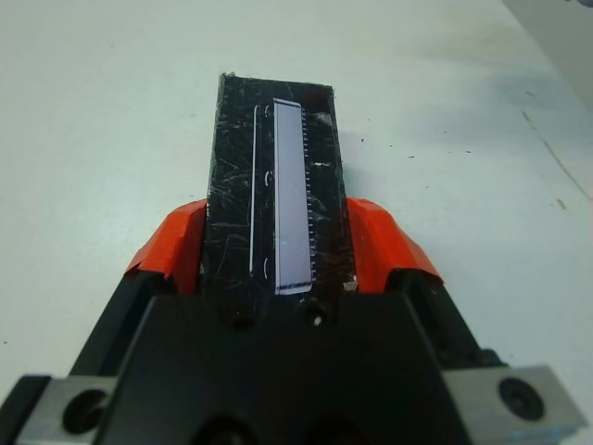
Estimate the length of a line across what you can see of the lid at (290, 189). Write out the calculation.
Real span ≈ 5.6 cm
Edges: (209, 183), (344, 194)
Apparent span = sqrt((344 - 209)^2 + (194 - 183)^2) = 135 px
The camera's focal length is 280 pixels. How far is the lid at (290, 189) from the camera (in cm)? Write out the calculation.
Depth = focal length * real span / apparent span = 280 * 5.6 / 135 = 11.6 cm
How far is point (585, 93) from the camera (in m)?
0.226
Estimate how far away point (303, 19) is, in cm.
26.5
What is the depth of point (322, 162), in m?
0.123
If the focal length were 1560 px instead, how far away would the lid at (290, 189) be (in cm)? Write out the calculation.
Depth = focal length * real span / apparent span = 1560 * 5.6 / 135 = 64.7 cm
